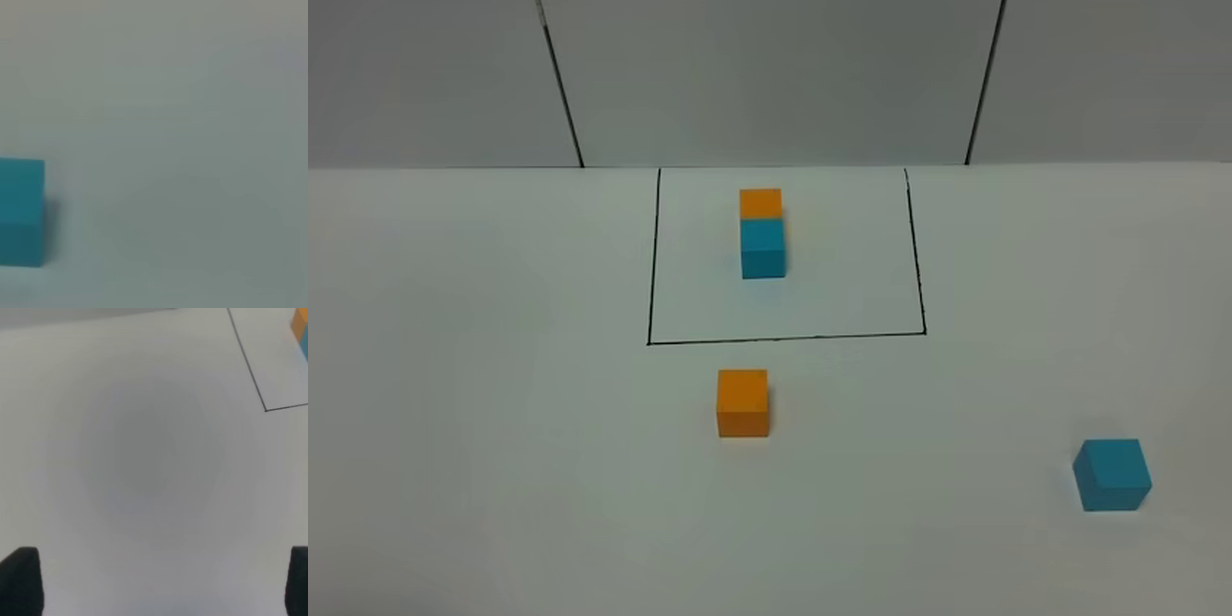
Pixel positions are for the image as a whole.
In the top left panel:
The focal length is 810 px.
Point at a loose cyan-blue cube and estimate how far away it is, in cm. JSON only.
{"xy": [3, 209], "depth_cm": 39.2}
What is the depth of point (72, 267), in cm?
42.1
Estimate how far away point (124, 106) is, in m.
0.49
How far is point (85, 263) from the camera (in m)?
0.42
